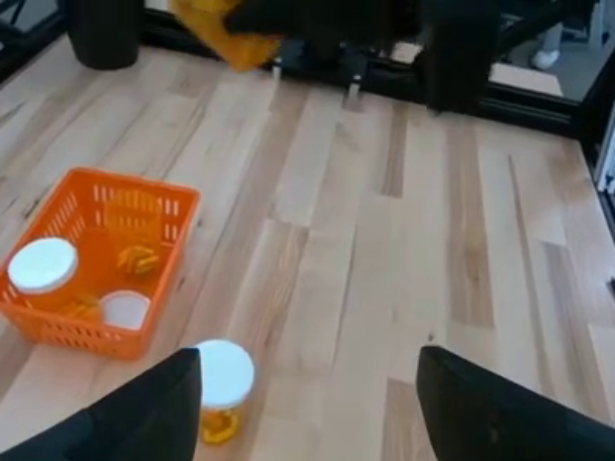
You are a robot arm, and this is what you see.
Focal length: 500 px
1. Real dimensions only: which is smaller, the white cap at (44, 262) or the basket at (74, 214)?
The white cap
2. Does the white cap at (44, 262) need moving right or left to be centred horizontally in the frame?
Right
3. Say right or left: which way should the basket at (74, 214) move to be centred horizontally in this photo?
Right
